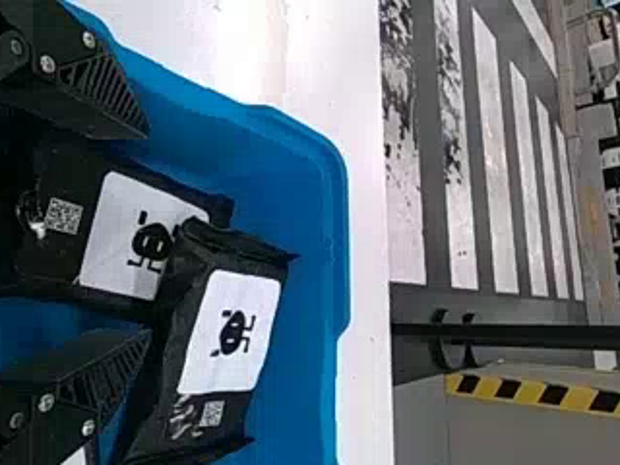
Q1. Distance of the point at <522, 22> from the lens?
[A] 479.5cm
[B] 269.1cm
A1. [A] 479.5cm

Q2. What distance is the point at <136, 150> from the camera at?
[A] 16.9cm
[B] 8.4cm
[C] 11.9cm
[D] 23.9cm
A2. [D] 23.9cm

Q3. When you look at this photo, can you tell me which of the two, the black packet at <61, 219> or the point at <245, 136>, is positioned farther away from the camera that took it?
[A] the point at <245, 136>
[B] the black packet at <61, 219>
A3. [A] the point at <245, 136>

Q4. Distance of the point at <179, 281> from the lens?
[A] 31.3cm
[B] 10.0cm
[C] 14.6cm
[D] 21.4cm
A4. [D] 21.4cm

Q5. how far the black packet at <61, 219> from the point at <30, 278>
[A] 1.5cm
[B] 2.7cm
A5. [B] 2.7cm

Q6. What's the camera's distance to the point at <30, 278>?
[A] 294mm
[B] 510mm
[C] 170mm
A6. [C] 170mm

